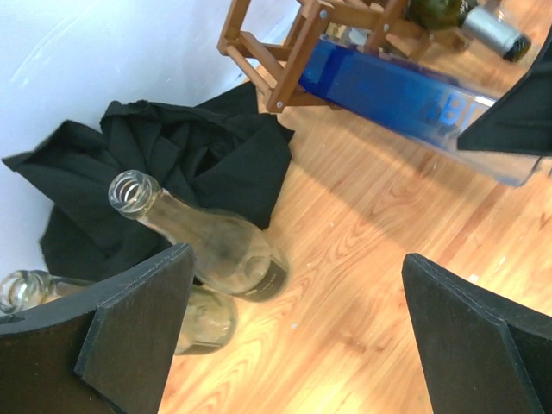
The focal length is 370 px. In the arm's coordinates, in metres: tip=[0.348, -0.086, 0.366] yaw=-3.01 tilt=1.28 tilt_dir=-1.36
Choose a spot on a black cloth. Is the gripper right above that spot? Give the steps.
Black cloth: at (212, 150)
Going straight down, the gripper lands at: (375, 331)
Error right in the picture ≈ -0.197 m
Error up in the picture ≈ 0.231 m
Picture right, in the arm's axes = (cos(yaw), sin(yaw)) = (cos(-3.01), sin(-3.01)) = (-0.991, -0.131)
Picture up, in the arm's axes = (-sin(yaw), cos(yaw)) = (0.131, -0.991)
Move = error right × picture right + error up × picture up = -0.197 × (-0.991, -0.131) + 0.231 × (0.131, -0.991) = (0.225, -0.203) m
New position = tip + move = (0.348, -0.086) + (0.225, -0.203) = (0.573, -0.289) m
Length of the move = √(0.225² + (-0.203)²) = 0.303 m
Lined up (within 0.02 m)? 0.303 ≥ 0.02, so no
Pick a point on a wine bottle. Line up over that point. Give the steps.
Wine bottle: at (453, 19)
Going straight down, the gripper lands at: (375, 331)
Error right in the picture ≈ 0.120 m
Error up in the picture ≈ 0.318 m
Picture right, in the arm's axes = (cos(yaw), sin(yaw)) = (cos(-3.01), sin(-3.01)) = (-0.991, -0.131)
Picture up, in the arm's axes = (-sin(yaw), cos(yaw)) = (0.131, -0.991)
Move = error right × picture right + error up × picture up = 0.120 × (-0.991, -0.131) + 0.318 × (0.131, -0.991) = (-0.077, -0.331) m
New position = tip + move = (0.348, -0.086) + (-0.077, -0.331) = (0.271, -0.417) m
Length of the move = √((-0.077)² + (-0.331)²) = 0.340 m
Lined up already (within 0.02 m)? 0.340 ≥ 0.02, so no
